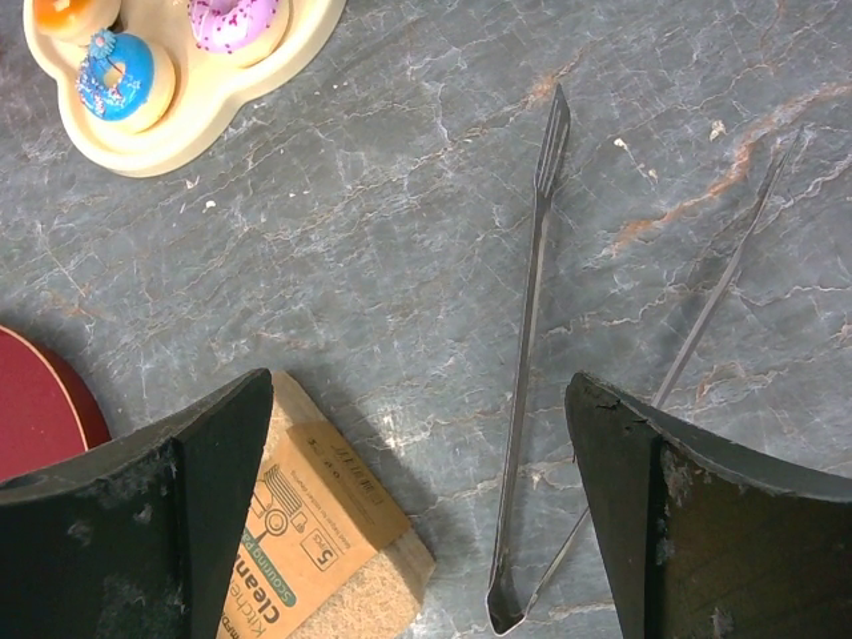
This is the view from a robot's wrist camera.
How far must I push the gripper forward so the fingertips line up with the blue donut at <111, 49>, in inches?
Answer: 11.5 inches
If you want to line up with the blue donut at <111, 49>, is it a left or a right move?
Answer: left
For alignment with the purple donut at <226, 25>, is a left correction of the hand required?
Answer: yes
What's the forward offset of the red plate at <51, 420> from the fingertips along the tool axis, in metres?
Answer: 0.103 metres
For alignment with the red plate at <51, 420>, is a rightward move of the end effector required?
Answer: no
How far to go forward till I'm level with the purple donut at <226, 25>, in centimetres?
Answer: 27.8 centimetres
